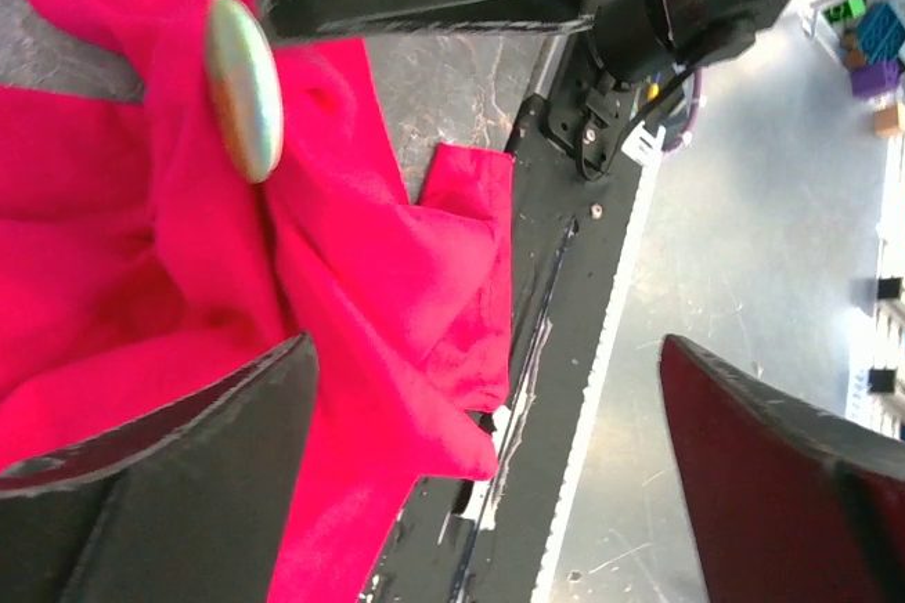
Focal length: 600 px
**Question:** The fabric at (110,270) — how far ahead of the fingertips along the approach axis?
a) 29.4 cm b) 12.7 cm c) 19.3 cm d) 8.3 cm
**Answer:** d

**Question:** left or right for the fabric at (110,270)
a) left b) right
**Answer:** a

